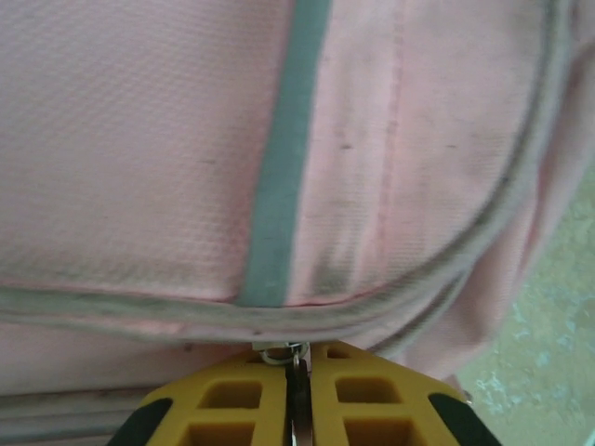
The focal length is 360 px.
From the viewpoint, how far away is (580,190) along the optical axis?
0.216 meters

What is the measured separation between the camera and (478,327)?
12.7 centimetres

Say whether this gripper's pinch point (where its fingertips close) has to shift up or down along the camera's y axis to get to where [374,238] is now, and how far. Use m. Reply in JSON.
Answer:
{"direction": "up", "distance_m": 0.030}

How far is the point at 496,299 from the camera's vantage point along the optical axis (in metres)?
0.125

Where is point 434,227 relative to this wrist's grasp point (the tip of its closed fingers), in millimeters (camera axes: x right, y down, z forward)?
(36, -33, 1)

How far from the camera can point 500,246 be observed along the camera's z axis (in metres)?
0.121

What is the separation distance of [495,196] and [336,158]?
0.170ft

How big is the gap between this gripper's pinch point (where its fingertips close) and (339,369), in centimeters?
2.3

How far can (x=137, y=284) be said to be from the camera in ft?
0.225

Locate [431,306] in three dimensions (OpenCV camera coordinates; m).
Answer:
(0.040, 0.025, 0.104)

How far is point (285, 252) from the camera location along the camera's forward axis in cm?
7.4

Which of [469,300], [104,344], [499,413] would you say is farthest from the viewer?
[499,413]

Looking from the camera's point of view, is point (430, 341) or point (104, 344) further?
point (430, 341)

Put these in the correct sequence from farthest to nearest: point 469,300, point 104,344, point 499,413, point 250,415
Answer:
point 499,413, point 469,300, point 104,344, point 250,415

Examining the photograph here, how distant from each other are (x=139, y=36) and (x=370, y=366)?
80mm

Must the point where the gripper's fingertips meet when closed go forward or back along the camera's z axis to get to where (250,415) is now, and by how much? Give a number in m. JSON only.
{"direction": "back", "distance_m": 0.035}

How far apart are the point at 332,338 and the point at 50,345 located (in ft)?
0.198

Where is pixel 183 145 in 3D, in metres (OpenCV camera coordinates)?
(-0.022, -0.015, 0.072)

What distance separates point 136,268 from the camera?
0.069 meters

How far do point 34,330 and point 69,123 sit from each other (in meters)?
0.044

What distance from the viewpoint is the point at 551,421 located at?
0.593ft

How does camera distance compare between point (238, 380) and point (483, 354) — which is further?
point (483, 354)

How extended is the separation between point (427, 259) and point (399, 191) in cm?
1.9

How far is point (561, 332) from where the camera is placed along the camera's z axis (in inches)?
7.59

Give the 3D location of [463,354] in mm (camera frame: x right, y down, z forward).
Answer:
(61, 48, 129)

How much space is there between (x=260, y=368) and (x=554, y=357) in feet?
0.620

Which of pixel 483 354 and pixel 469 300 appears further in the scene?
pixel 483 354
